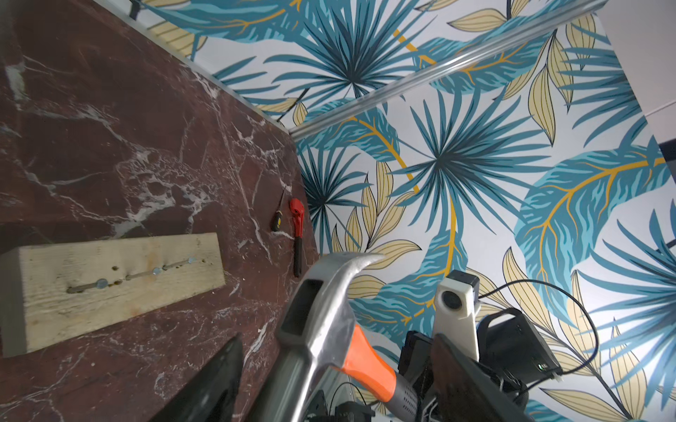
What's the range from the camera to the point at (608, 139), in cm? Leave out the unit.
60.8
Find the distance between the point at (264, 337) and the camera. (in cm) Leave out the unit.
48.0
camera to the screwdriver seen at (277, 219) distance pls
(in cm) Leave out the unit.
61.2
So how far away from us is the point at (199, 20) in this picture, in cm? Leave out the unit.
43.6
